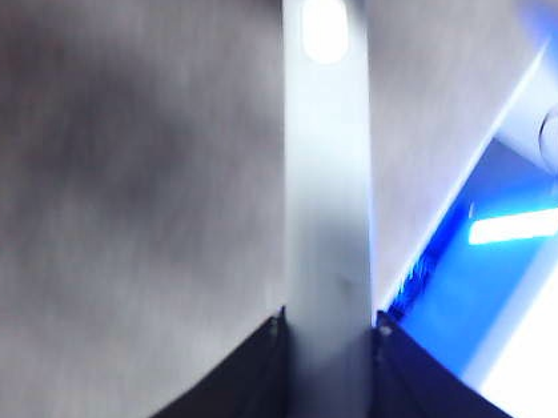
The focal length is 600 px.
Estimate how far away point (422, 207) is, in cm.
24.1
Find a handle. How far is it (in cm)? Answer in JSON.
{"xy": [326, 197], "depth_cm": 11.4}
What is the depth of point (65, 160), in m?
0.224
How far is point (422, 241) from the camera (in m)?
0.241
